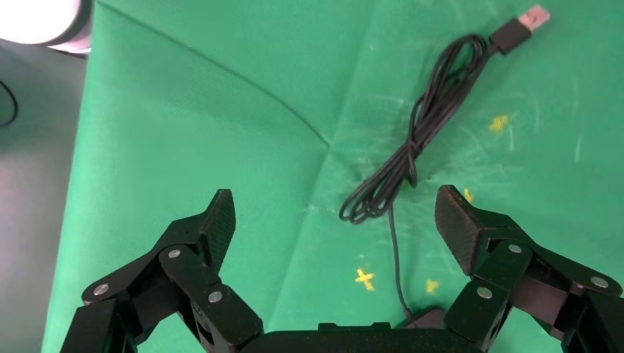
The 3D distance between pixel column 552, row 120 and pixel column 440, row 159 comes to 8.7cm.
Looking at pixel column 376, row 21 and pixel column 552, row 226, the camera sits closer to pixel column 376, row 21.
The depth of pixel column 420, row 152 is 22.0cm.
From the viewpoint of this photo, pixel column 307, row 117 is 21.4cm away.
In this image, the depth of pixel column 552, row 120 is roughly 23.0cm.
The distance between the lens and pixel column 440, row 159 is 23.0cm.
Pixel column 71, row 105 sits 22.6cm from the camera.
